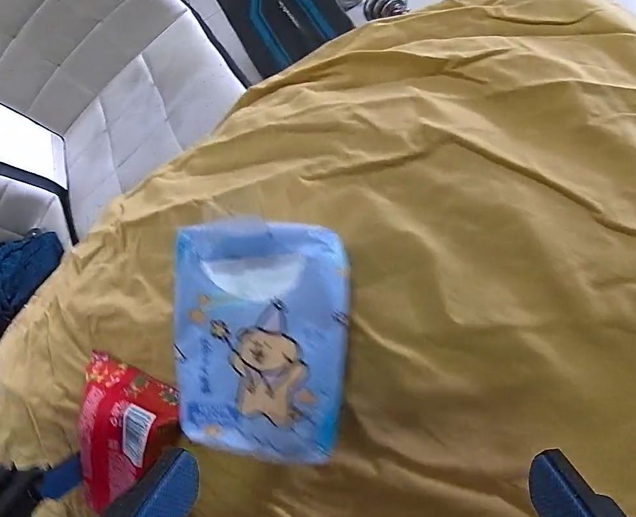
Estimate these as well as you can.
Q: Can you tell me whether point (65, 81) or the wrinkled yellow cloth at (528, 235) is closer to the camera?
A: wrinkled yellow cloth at (528, 235)
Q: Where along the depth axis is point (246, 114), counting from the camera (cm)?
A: 20.8
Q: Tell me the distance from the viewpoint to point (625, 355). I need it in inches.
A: 4.8
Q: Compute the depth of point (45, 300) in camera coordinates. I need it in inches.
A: 9.2
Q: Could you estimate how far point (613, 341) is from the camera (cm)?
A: 12.5
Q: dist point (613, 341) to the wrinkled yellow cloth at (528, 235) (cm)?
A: 5.6
